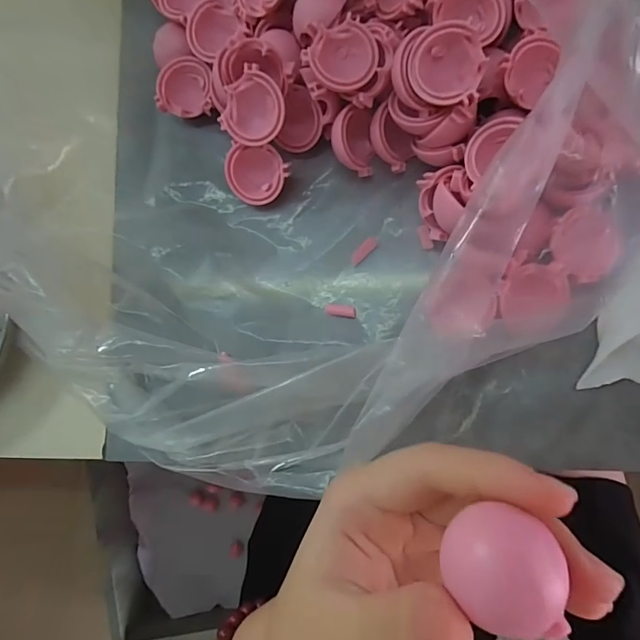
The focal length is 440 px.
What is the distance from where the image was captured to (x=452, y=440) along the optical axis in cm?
20.1

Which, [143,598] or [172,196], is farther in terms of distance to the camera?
[143,598]

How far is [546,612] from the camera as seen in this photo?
4.03 inches

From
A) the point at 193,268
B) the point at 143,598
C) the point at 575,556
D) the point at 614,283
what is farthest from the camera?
the point at 143,598

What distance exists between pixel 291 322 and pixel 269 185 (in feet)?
0.225

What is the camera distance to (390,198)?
0.216 m

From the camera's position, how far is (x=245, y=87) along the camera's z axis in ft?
0.654

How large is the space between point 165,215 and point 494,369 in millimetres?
176

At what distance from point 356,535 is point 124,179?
20.7 cm

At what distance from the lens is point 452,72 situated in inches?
7.04

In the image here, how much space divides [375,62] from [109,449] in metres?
0.223

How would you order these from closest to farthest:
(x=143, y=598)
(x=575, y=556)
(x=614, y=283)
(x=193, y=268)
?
(x=575, y=556)
(x=614, y=283)
(x=193, y=268)
(x=143, y=598)

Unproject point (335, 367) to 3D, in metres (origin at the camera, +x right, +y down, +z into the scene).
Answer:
(0.007, 0.020, 0.188)

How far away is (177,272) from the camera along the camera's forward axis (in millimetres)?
211

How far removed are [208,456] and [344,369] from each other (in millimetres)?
85

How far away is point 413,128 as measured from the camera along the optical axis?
0.625 ft

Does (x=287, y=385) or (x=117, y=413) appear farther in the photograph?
(x=117, y=413)

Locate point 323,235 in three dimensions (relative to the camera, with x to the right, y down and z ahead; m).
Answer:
(0.002, -0.042, 0.220)

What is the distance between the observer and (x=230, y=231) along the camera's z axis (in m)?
0.224

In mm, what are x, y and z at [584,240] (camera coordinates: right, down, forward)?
(111, -34, 186)

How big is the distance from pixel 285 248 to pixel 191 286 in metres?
0.049

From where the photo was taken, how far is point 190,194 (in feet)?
0.750

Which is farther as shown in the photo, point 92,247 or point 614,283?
point 92,247
